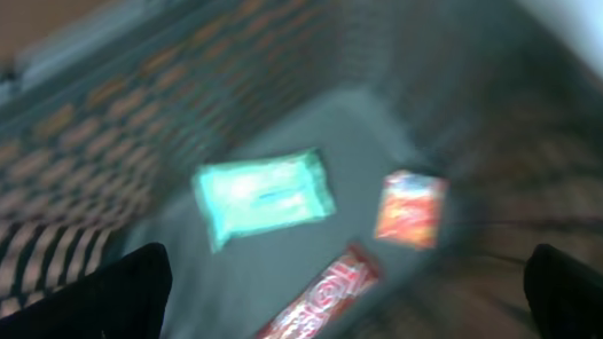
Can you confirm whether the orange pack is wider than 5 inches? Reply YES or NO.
NO
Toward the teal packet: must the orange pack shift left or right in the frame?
left
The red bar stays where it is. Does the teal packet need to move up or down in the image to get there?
down
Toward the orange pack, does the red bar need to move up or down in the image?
up
